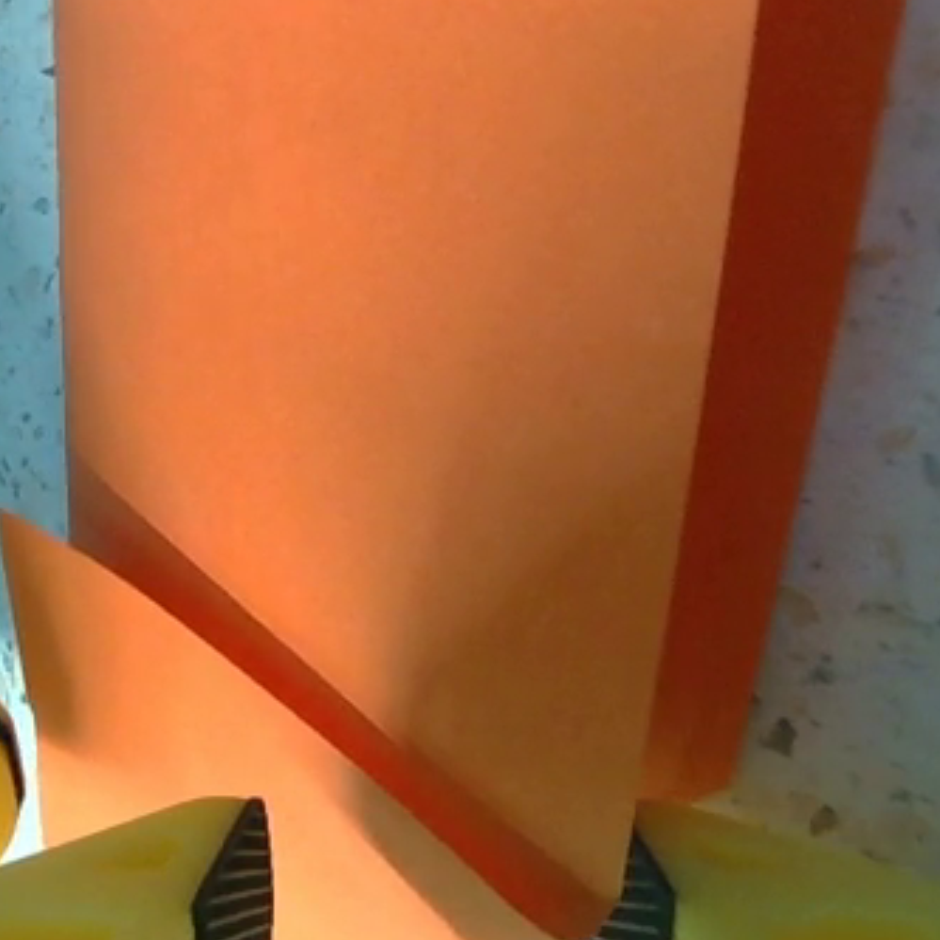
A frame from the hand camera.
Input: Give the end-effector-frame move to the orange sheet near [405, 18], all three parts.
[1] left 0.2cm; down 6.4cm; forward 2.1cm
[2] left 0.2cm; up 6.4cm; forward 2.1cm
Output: [2]
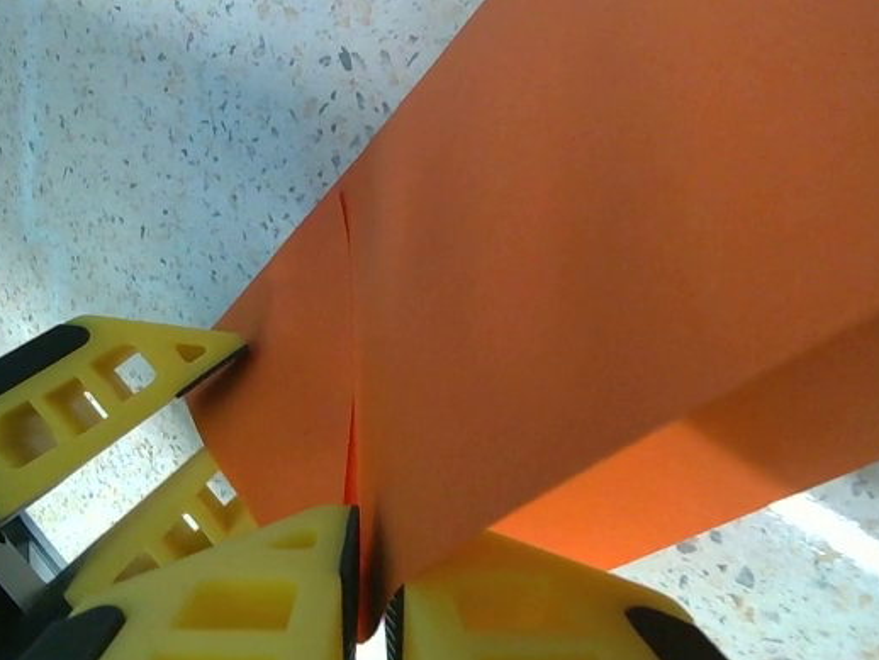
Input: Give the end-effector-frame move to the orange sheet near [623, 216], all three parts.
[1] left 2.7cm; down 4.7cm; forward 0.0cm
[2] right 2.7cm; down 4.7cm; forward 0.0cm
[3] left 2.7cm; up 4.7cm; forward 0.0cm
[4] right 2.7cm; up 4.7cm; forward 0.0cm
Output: [4]
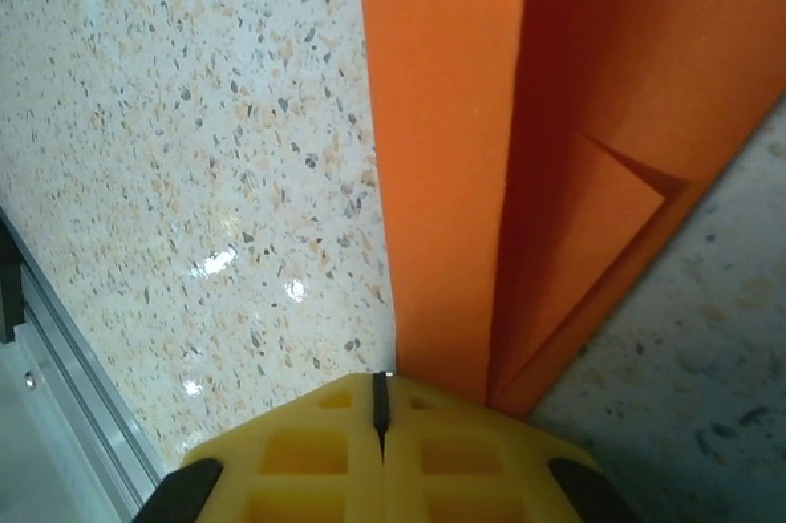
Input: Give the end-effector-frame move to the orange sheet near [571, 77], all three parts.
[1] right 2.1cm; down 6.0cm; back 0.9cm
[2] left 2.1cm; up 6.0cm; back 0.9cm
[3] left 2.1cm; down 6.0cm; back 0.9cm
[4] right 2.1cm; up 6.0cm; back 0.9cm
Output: [4]
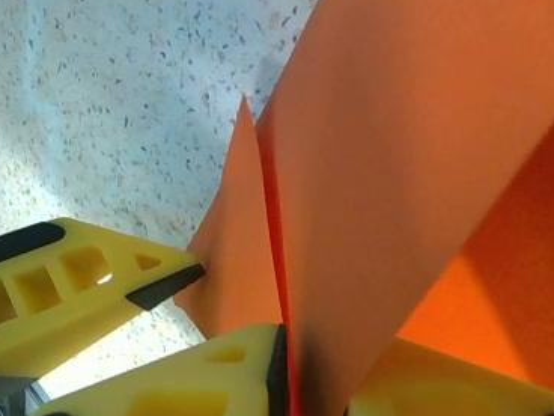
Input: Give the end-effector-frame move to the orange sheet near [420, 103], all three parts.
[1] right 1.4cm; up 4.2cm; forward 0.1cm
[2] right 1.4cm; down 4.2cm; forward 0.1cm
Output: [1]
